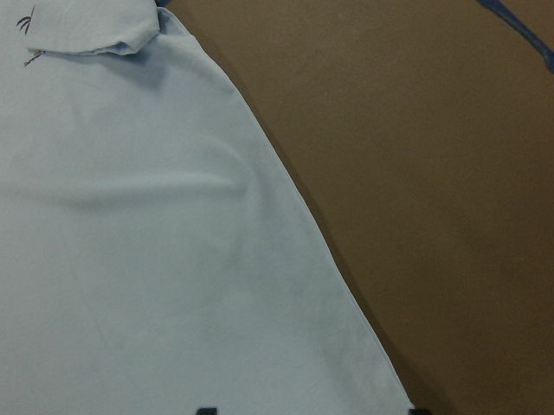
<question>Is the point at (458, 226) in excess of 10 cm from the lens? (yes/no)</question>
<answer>yes</answer>
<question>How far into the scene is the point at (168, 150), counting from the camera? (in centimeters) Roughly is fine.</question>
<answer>33 cm</answer>
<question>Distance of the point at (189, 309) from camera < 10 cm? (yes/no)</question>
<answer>no</answer>
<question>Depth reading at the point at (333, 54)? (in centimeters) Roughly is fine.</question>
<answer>30 cm</answer>
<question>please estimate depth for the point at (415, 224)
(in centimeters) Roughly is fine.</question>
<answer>25 cm</answer>
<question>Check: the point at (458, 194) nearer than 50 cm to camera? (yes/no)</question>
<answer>yes</answer>
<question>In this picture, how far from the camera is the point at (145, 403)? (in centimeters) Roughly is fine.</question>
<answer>29 cm</answer>
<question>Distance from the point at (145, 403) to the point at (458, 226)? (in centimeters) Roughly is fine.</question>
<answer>25 cm</answer>
